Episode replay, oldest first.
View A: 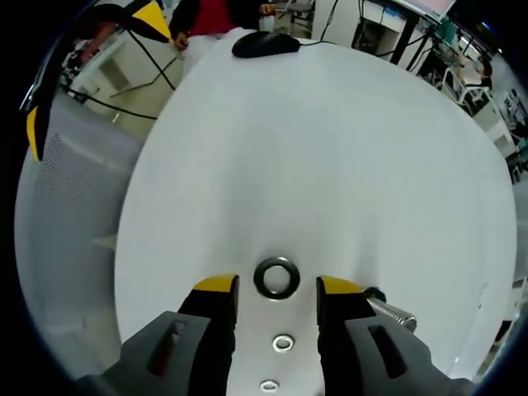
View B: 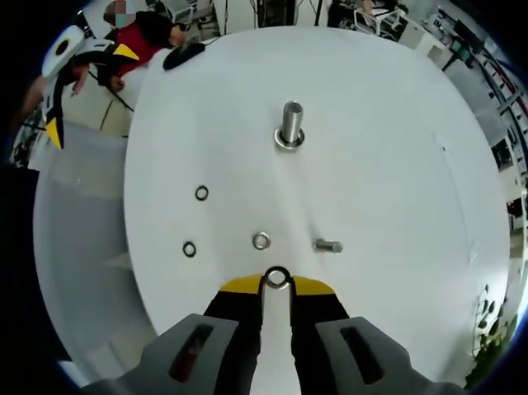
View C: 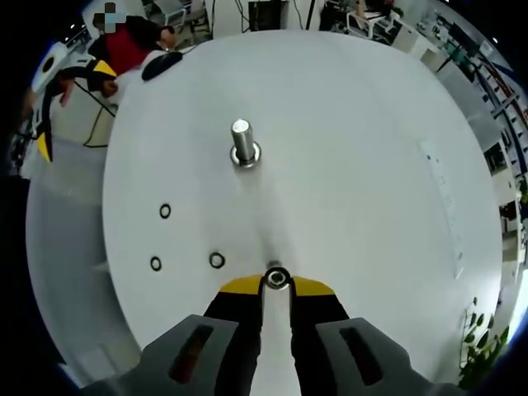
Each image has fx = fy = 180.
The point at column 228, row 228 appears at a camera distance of 7.4 inches.
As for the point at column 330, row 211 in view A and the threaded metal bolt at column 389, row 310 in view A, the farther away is the point at column 330, row 211 in view A.
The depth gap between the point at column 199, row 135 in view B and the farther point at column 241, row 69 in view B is 1.3 inches.
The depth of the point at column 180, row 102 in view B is 9.3 inches.
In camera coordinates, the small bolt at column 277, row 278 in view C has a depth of 4.7 inches.
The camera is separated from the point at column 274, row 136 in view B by 8.4 inches.
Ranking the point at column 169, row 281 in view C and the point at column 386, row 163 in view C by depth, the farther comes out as the point at column 386, row 163 in view C.
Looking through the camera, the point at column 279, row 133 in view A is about 6.3 inches away.
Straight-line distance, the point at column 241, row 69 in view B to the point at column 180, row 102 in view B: 5.0 inches.
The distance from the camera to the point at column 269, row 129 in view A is 6.4 inches.
